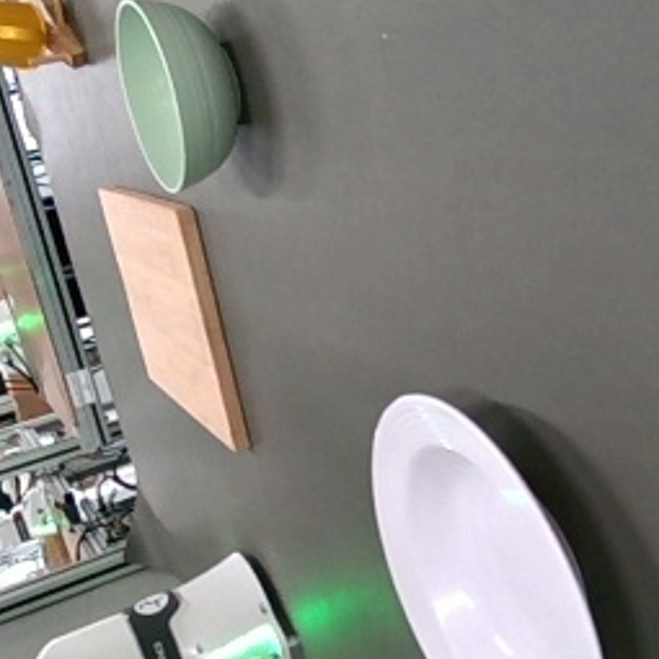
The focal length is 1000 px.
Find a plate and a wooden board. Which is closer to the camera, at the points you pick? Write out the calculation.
Plate: pixel (487, 580), depth ≈ 57.0 cm
Wooden board: pixel (171, 306), depth ≈ 102.2 cm
Depths: 57.0 < 102.2
Closer to the camera: plate
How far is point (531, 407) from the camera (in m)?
0.488
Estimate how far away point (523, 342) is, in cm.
47.7
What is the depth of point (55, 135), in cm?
138.3
